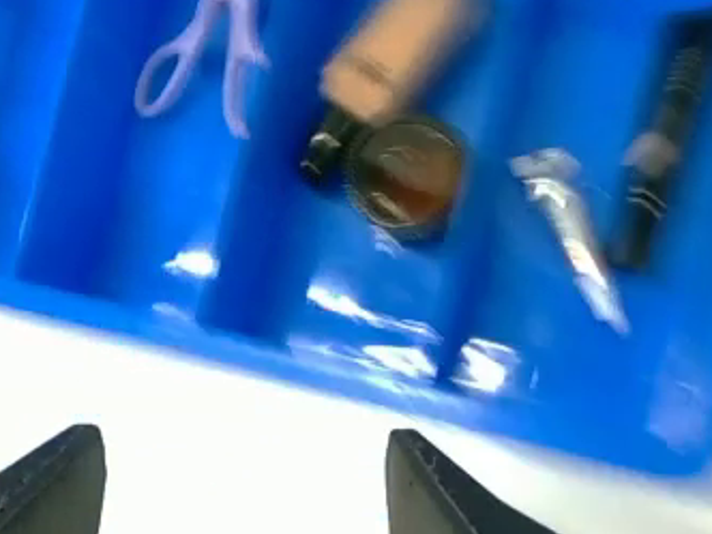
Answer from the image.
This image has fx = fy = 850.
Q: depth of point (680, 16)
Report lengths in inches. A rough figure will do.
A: Looks like 13in.
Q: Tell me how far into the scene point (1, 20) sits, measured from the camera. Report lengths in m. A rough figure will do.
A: It's about 0.40m away.
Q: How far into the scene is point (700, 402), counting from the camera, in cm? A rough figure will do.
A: It's about 24cm away.
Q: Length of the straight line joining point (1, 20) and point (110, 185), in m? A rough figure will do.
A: Close to 0.10m.
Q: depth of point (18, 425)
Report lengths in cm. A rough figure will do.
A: Roughly 37cm.
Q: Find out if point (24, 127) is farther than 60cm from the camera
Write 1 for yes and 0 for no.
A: 0
